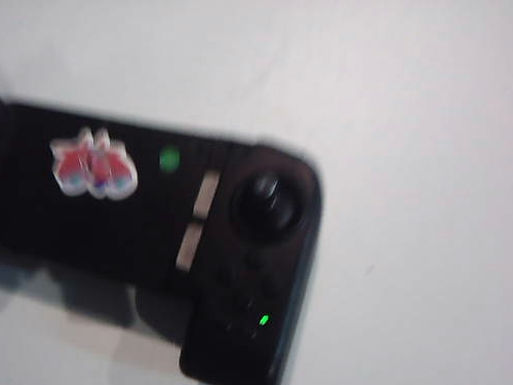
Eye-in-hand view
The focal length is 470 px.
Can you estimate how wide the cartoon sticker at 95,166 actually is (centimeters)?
3.9 cm
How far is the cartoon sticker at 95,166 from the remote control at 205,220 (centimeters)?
The distance is about 6.5 cm.
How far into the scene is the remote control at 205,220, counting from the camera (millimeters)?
It's 206 mm away.
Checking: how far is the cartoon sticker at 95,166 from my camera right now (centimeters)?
Looks like 22.9 cm.
